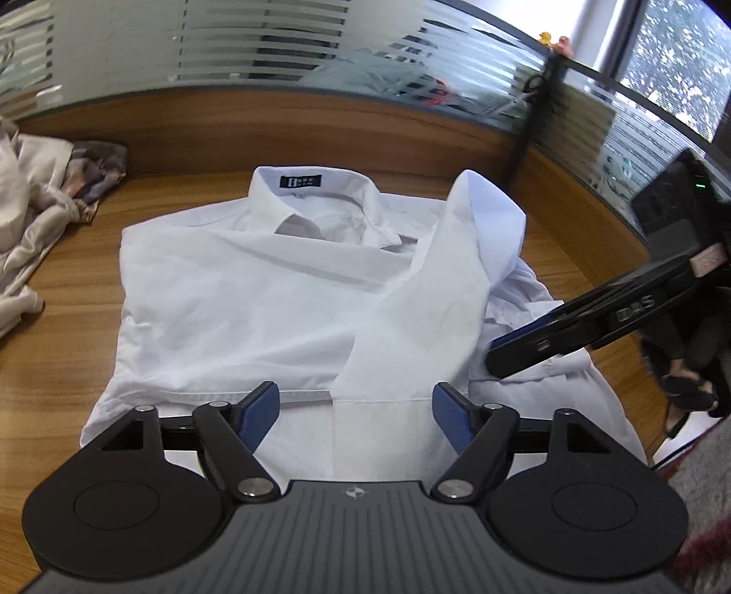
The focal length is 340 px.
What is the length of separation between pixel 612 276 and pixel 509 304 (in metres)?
0.293

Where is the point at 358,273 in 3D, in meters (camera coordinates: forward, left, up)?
(0.355, 0.003, 0.033)

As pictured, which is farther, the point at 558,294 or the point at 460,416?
the point at 558,294

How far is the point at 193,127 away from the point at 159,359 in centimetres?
37.7

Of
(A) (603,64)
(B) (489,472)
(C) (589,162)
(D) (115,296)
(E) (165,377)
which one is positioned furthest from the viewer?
(A) (603,64)

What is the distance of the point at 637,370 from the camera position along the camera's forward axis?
1.291 feet

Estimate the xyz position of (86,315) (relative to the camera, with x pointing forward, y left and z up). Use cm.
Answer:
(25.8, 27.3, -1.0)

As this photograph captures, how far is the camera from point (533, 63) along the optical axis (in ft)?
1.613

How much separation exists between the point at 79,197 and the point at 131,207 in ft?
0.284

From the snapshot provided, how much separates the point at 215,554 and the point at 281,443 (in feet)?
0.641

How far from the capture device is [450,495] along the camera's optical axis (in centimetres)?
5.7

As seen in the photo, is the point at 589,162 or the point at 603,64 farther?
the point at 603,64

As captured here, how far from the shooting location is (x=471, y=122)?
1.866 ft

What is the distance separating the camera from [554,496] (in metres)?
0.051

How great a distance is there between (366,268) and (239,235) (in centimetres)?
13.9

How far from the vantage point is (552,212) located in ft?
1.967

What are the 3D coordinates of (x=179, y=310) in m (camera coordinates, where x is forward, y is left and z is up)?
(0.269, 0.159, -0.005)

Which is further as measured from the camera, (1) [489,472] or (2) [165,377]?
(2) [165,377]

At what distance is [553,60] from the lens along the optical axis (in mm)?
483

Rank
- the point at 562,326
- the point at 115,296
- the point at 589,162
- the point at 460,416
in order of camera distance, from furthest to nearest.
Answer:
the point at 589,162 → the point at 115,296 → the point at 562,326 → the point at 460,416

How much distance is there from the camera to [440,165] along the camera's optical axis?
2.047ft

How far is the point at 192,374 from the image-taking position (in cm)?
23.4

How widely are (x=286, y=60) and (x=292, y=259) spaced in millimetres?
325
